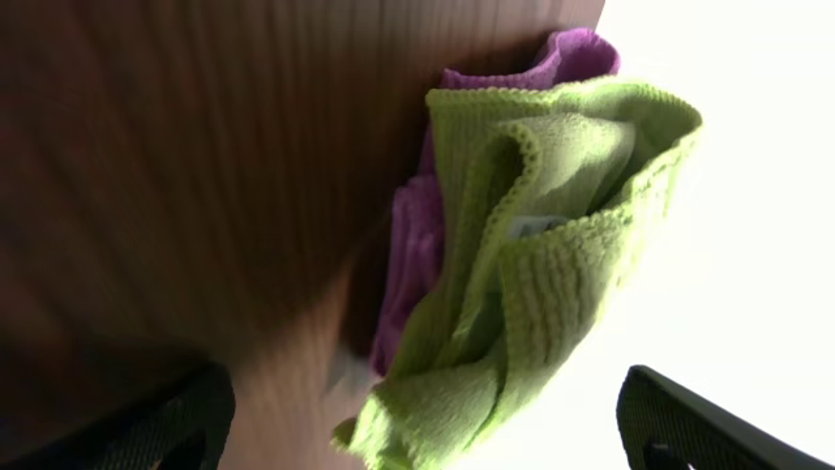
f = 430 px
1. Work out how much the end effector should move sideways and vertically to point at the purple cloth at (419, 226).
0.0 centimetres to the right and 2.0 centimetres up.
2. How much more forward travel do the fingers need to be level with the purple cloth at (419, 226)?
4.3 centimetres more.
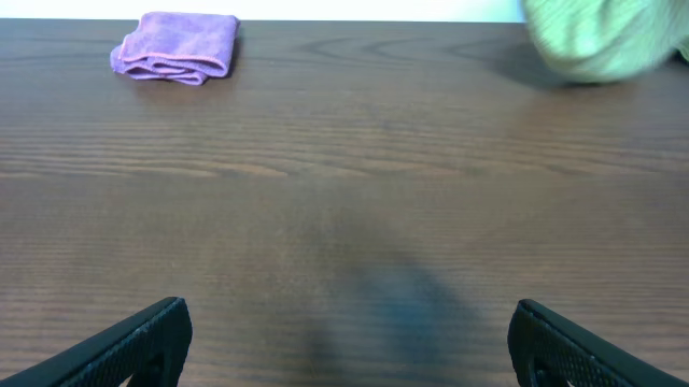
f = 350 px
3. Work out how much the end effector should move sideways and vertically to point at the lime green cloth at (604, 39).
26.0 centimetres to the right and 5.9 centimetres up.
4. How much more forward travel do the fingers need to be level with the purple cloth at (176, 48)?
36.5 centimetres more.
